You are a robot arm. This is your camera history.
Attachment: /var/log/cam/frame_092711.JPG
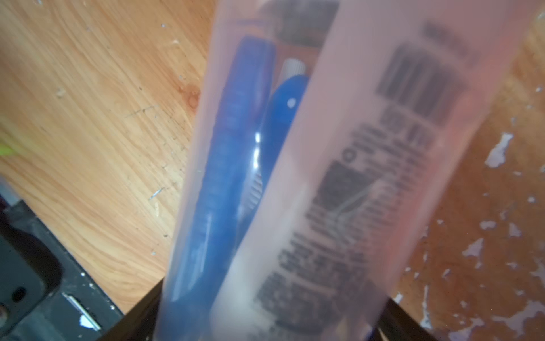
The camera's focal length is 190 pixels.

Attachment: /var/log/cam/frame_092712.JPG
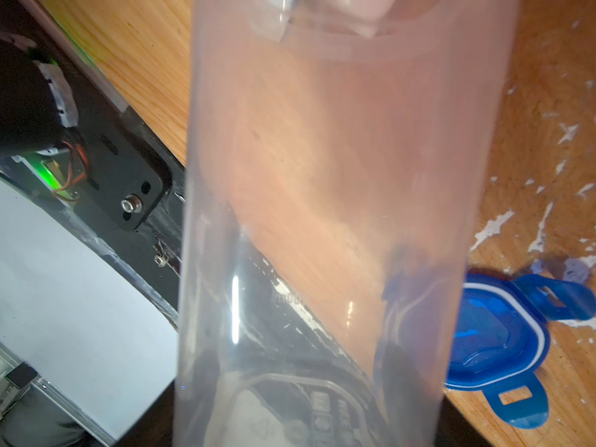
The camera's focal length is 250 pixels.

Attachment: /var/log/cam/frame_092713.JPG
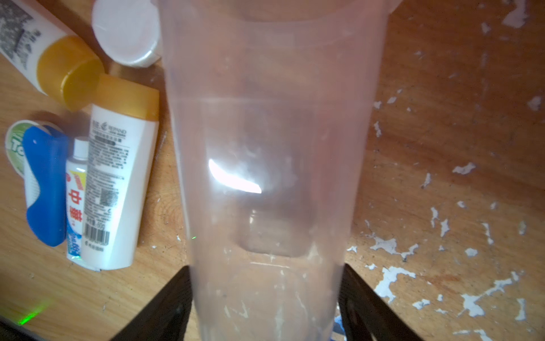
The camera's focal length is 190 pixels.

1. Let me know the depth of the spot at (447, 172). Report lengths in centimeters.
around 11.5 cm
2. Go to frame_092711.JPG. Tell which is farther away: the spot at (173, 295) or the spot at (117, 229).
the spot at (117, 229)
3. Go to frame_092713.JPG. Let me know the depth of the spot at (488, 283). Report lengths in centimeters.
around 12.1 cm
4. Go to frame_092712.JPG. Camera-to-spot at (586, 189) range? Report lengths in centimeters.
around 11.4 cm
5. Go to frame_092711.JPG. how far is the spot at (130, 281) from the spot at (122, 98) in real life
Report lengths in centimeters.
around 10.2 cm
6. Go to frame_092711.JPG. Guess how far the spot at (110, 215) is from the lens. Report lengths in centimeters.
around 11.4 cm
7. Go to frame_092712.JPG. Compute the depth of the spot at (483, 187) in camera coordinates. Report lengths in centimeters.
around 12.5 cm
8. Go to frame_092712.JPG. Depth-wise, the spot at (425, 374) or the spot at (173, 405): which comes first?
the spot at (173, 405)
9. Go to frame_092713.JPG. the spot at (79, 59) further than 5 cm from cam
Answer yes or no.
yes
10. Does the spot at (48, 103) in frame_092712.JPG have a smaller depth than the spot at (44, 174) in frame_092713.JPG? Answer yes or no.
no
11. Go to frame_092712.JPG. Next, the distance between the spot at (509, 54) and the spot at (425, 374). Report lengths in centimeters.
around 17.1 cm
